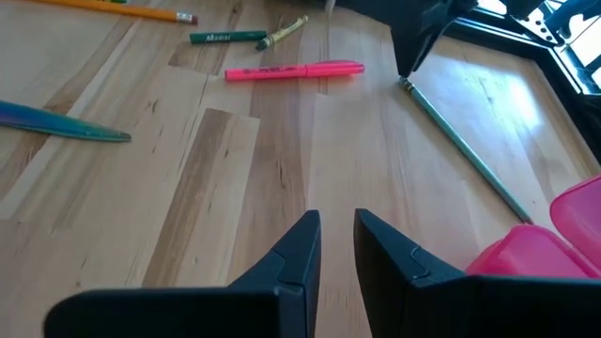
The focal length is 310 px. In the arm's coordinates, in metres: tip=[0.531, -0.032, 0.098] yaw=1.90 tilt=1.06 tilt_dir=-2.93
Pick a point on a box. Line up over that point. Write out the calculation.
Box: at (545, 249)
Where the gripper would land: (289, 298)
Error right in the picture: about 0.158 m
Error up in the picture: about 0.029 m
Picture right, in the arm's axes = (cos(yaw), sin(yaw)) = (cos(1.90), sin(1.90)) = (-0.323, 0.946)
Picture up, in the arm's axes = (-sin(yaw), cos(yaw)) = (-0.946, -0.323)
Move = error right * picture right + error up * picture up = 0.158 * (-0.323, 0.946) + 0.029 * (-0.946, -0.323) = (-0.078, 0.140) m
Goal = tip + move = (0.531, -0.032) + (-0.078, 0.140) = (0.453, 0.108) m
Length of the move = sqrt((-0.078)^2 + 0.140^2) = 0.160 m
Already lined up (within 0.02 m)? 0.160 >= 0.02, so no
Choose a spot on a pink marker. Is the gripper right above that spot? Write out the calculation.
Pink marker: at (292, 70)
Where the gripper would land: (289, 298)
Error right in the picture: about -0.009 m
Error up in the picture: about 0.196 m
Picture right, in the arm's axes = (cos(yaw), sin(yaw)) = (cos(1.90), sin(1.90)) = (-0.323, 0.946)
Picture up, in the arm's axes = (-sin(yaw), cos(yaw)) = (-0.946, -0.323)
Move = error right * picture right + error up * picture up = -0.009 * (-0.323, 0.946) + 0.196 * (-0.946, -0.323) = (-0.183, -0.072) m
Goal = tip + move = (0.531, -0.032) + (-0.183, -0.072) = (0.348, -0.104) m
Length of the move = sqrt((-0.183)^2 + (-0.072)^2) = 0.197 m
Lined up (within 0.02 m)? 0.197 >= 0.02, so no
